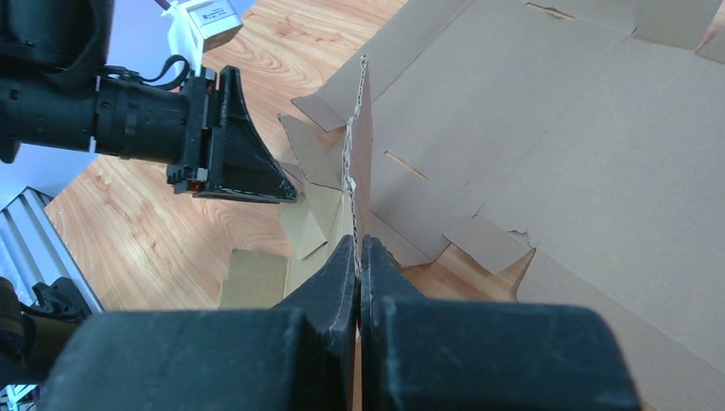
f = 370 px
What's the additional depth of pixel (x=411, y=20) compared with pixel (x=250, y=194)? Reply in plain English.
Pixel (x=411, y=20) sits deeper in the scene than pixel (x=250, y=194), by 6.0 inches.
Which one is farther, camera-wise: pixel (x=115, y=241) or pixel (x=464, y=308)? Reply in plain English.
In terms of distance to the camera, between pixel (x=115, y=241) and pixel (x=464, y=308) the larger belongs to pixel (x=115, y=241).
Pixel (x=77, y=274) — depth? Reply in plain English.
The camera sees pixel (x=77, y=274) at a depth of 17.9 inches.
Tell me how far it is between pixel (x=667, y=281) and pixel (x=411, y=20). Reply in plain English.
The straight-line distance between pixel (x=667, y=281) and pixel (x=411, y=20) is 15.0 inches.
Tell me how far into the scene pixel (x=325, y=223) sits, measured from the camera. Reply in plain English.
The camera's distance to pixel (x=325, y=223) comes out to 13.9 inches.
